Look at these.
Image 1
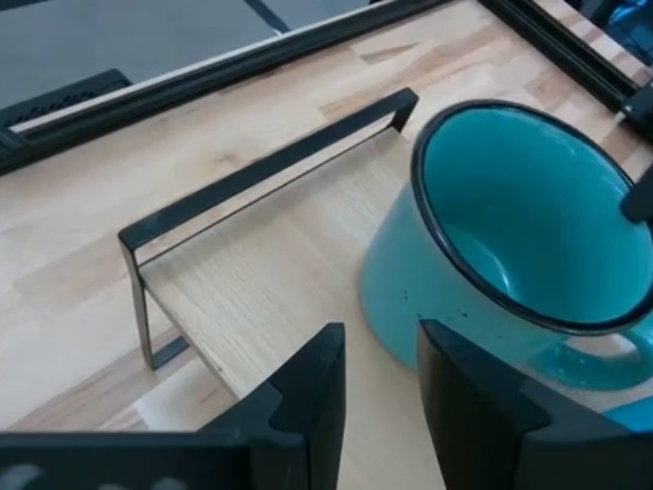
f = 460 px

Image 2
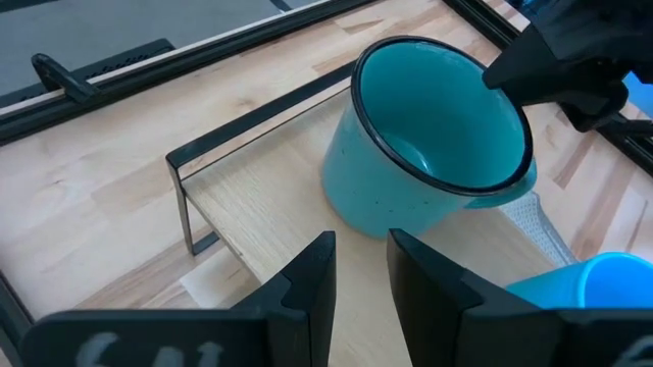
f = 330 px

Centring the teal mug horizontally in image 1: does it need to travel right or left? Left
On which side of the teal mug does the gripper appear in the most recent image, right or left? Left
